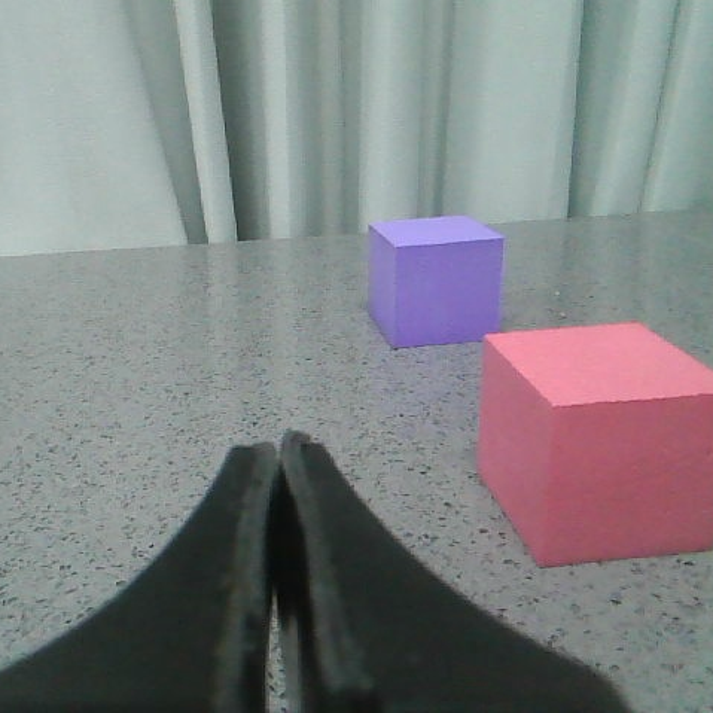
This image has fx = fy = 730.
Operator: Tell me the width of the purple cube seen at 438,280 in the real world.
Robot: around 0.081m
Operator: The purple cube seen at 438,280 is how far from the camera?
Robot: around 0.399m
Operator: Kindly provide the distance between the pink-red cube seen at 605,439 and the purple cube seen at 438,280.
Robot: around 0.185m
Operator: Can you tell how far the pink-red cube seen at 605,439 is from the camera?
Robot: around 0.223m
